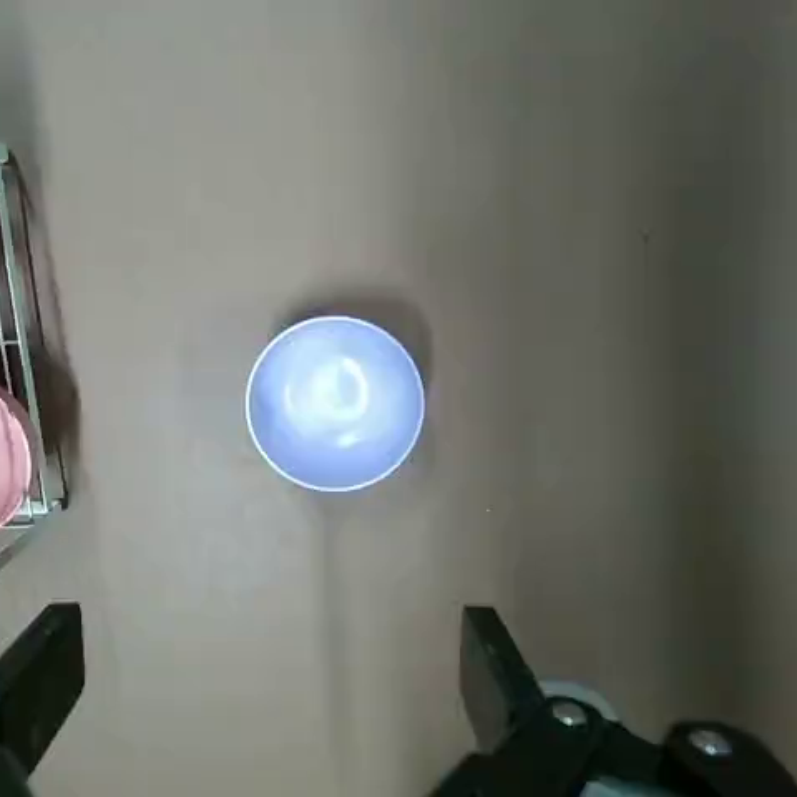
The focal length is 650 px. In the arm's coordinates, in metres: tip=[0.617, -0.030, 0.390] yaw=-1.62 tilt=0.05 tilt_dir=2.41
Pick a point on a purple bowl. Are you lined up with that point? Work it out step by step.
Purple bowl: at (336, 404)
Spot straight below the gripper: (322, 393)
Error right in the picture ≈ 0.011 m
Error up in the picture ≈ -0.008 m
Picture right, in the arm's axes = (cos(yaw), sin(yaw)) = (cos(-1.62), sin(-1.62)) = (-0.049, -0.999)
Picture up, in the arm's axes = (-sin(yaw), cos(yaw)) = (0.999, -0.049)
Move = error right * picture right + error up * picture up = 0.011 * (-0.049, -0.999) + (-0.008) * (0.999, -0.049) = (-0.009, -0.011) m
Target = tip + move = (0.617, -0.030) + (-0.009, -0.011) = (0.608, -0.041) m
Distance to move = sqrt((-0.009)^2 + (-0.011)^2) = 0.014 m
Lined up (within 0.02 m)? 0.014 < 0.02, so yes
